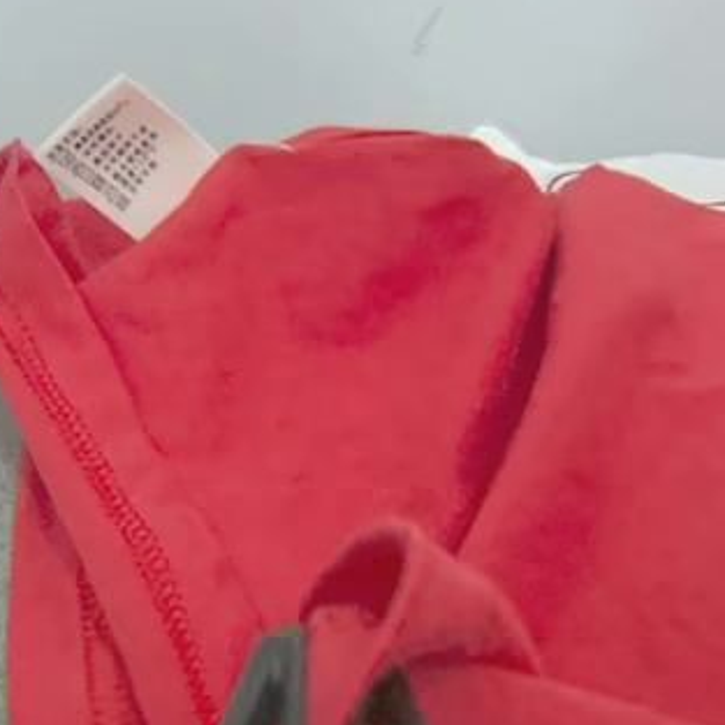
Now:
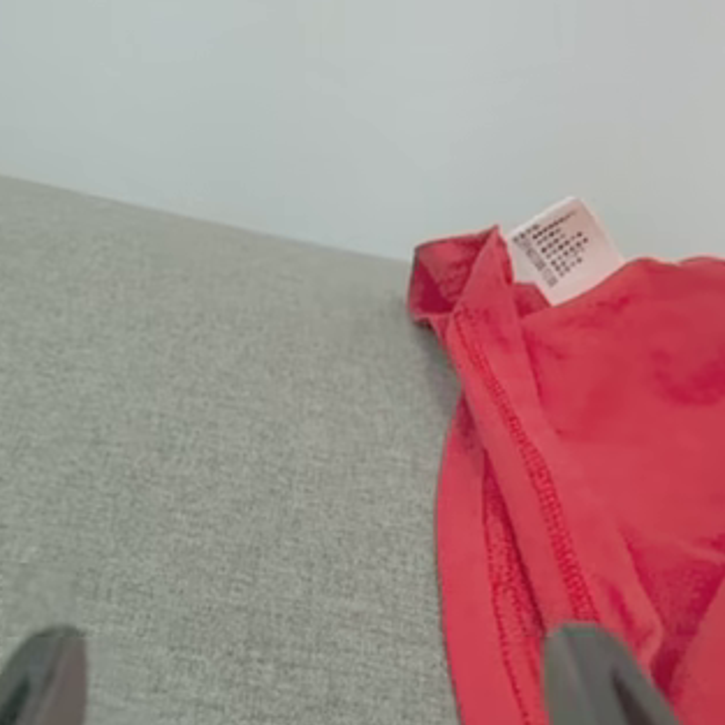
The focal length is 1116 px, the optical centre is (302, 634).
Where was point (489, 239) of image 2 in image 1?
[10, 163]
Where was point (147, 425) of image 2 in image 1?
out of view
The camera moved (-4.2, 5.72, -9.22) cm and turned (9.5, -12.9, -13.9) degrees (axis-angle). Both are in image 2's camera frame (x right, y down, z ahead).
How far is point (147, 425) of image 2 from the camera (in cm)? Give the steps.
Same point in image 1: out of view, so can't triangulate
Depth ≈ 28.1 cm
